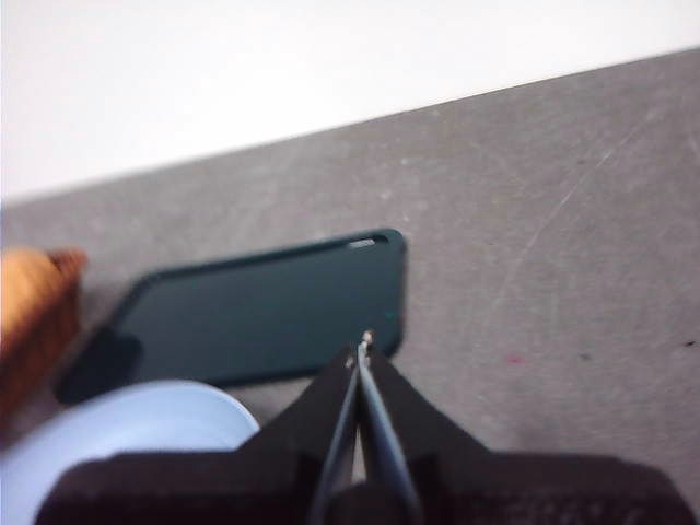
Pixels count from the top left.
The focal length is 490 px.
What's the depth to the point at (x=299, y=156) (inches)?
27.4 in
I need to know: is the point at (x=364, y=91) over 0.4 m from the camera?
yes
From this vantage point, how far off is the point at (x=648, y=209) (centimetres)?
37.4 cm
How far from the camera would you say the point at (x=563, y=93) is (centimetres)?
63.0 cm
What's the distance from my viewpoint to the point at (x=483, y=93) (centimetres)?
71.6 cm
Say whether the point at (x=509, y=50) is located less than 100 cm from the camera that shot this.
yes
